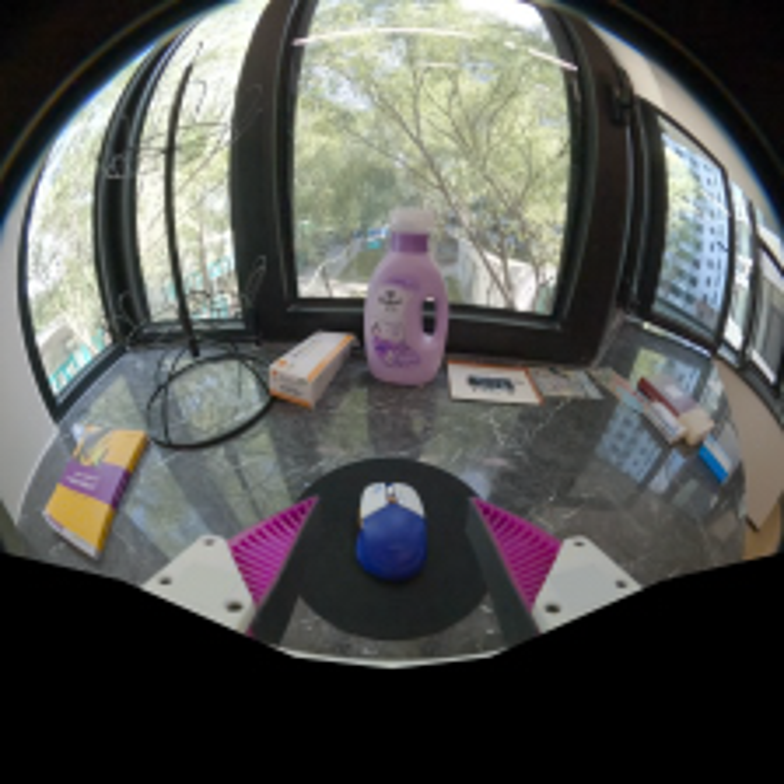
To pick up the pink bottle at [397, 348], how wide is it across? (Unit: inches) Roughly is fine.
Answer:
4
